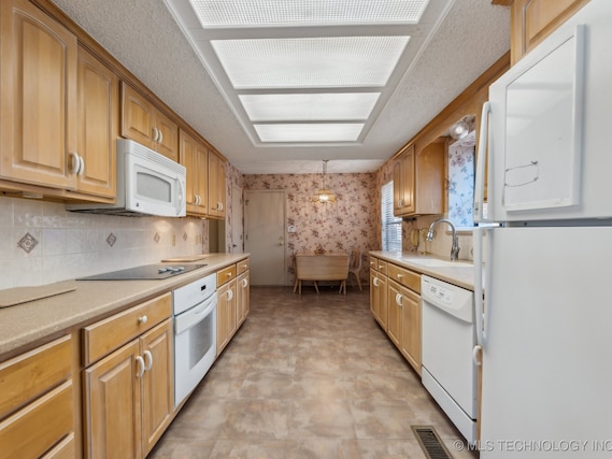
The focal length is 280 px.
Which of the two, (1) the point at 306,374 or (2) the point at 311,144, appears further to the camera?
(2) the point at 311,144

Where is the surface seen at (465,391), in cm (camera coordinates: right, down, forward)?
(83, 85, 148)

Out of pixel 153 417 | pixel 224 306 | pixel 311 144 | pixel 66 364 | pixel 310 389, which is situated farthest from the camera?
pixel 311 144

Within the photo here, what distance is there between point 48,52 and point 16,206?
2.40 feet

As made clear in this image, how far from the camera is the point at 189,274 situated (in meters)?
1.86

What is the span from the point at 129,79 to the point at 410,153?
2810mm

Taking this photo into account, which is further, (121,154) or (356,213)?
(356,213)

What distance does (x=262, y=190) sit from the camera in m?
5.88

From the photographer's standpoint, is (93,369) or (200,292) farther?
(200,292)

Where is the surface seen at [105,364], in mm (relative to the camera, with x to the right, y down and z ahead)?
(-756, 512, 1056)

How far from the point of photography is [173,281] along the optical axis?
1.61 m

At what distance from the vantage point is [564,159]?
2.49 feet

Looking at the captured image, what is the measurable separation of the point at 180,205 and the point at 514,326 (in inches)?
89.1

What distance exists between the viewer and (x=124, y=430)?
116 centimetres

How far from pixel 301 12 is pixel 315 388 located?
2.35 metres

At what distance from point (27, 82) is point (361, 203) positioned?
534 centimetres

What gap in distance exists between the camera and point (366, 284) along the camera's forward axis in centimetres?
597

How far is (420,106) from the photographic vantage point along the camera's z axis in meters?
2.40

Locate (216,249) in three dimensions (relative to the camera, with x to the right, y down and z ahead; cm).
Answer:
(-152, 35, 476)

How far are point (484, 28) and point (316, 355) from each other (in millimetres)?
2626

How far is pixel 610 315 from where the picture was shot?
0.63 meters

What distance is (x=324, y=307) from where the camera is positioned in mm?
4252

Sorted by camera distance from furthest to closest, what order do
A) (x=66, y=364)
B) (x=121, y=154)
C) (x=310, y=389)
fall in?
1. (x=310, y=389)
2. (x=121, y=154)
3. (x=66, y=364)
